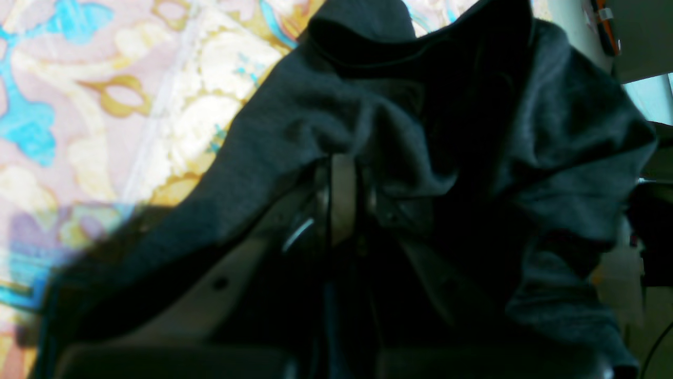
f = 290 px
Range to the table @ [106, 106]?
2.9in or so.

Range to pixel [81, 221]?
2.7in or so.

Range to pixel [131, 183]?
3.0in or so.

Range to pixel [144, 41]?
3.1in or so.

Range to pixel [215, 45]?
3.6in or so.

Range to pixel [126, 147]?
3.0in or so.

